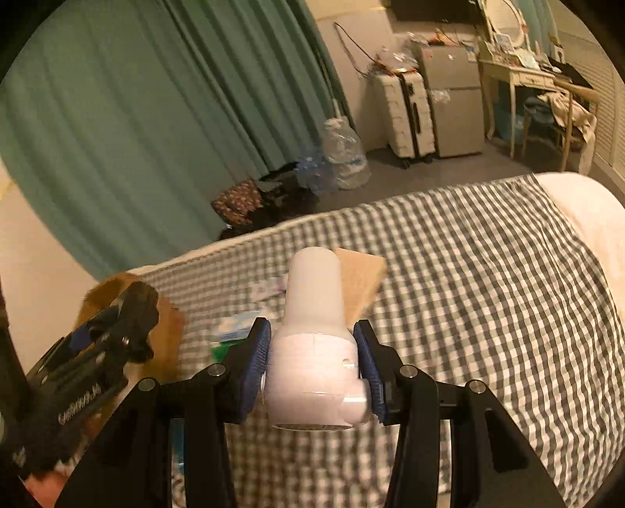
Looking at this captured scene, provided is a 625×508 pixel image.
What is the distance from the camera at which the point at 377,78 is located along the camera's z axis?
1.102m

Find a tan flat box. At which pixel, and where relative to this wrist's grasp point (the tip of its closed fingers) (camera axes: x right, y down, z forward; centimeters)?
(359, 279), offset (5.7, -1.4, 16.4)

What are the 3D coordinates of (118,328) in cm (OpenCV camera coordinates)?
(-14.2, 4.9, 12.8)

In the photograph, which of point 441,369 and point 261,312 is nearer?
point 441,369

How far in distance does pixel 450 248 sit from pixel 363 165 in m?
1.300

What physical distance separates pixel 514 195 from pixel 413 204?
188 millimetres

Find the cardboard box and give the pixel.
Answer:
[117, 289]

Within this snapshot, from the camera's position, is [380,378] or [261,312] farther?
[261,312]

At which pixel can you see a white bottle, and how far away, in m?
(315,344), 0.092 m

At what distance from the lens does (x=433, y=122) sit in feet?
3.970

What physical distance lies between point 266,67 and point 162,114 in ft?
2.844

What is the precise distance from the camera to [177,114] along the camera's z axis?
1.109 m

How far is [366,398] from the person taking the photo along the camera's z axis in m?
0.079

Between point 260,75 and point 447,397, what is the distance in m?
1.997

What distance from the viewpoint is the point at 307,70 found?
1374 mm

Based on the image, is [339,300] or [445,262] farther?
[445,262]

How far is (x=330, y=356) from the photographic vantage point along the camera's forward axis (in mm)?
89

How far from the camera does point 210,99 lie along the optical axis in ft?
4.575

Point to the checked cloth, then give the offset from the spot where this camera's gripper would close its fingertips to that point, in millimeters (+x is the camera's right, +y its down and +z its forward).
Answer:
(488, 274), offset (211, -22, 105)

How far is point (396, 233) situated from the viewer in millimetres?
317

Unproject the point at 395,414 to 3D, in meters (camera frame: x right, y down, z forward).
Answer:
(0.027, 0.049, 0.063)
